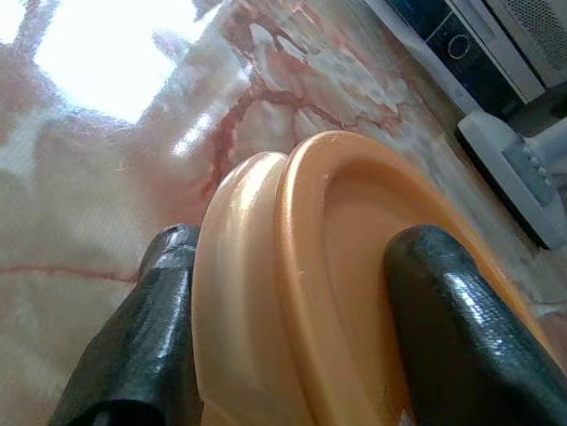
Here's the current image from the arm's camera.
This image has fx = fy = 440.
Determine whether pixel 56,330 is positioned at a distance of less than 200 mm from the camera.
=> Yes
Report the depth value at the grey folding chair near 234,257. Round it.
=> I can't see the grey folding chair here.
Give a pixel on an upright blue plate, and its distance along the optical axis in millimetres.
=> No upright blue plate in view, so I can't say.
